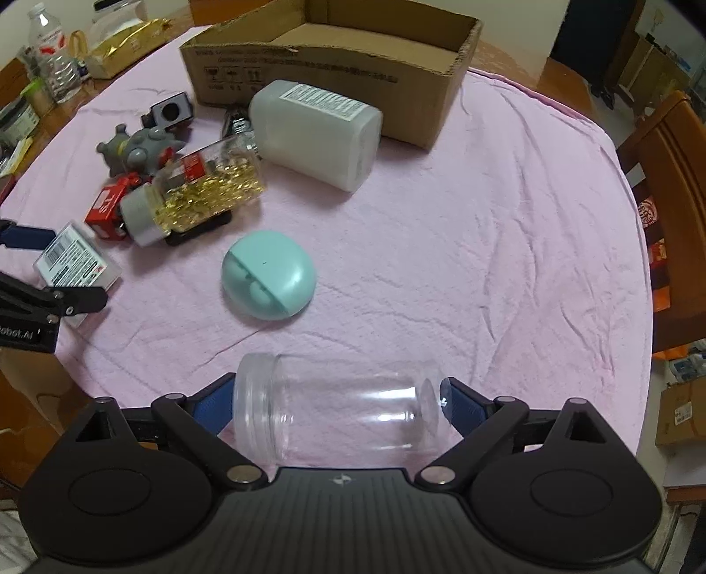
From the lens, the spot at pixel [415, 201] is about 9.1 in away.
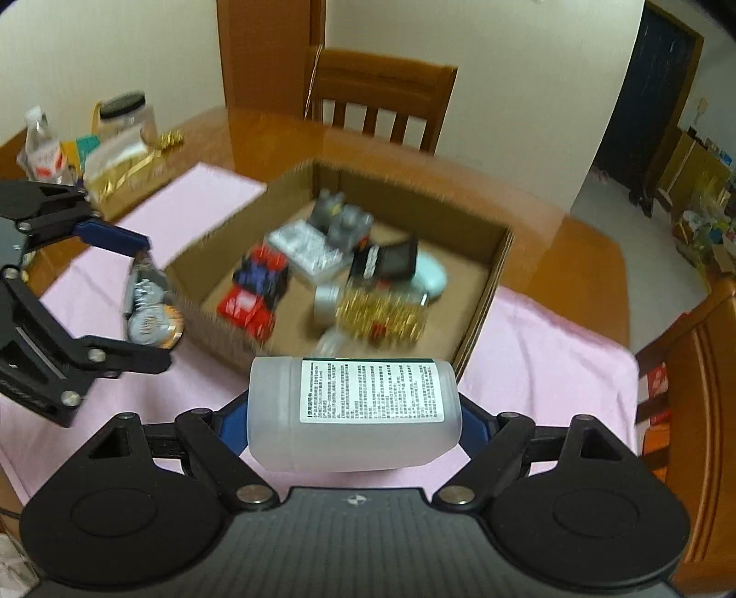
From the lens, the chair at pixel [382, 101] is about 29.1 in away.
